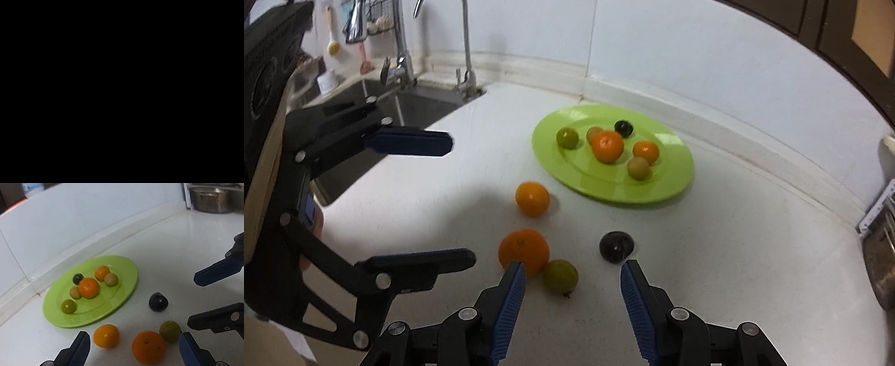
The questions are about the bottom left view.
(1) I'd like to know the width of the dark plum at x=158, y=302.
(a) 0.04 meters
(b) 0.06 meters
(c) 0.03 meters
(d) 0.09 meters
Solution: c
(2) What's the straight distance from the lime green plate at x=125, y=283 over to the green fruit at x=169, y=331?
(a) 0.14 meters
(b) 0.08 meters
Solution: a
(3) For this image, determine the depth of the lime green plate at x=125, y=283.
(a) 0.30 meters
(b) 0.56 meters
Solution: a
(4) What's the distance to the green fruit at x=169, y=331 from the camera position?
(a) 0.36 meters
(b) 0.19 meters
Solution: b
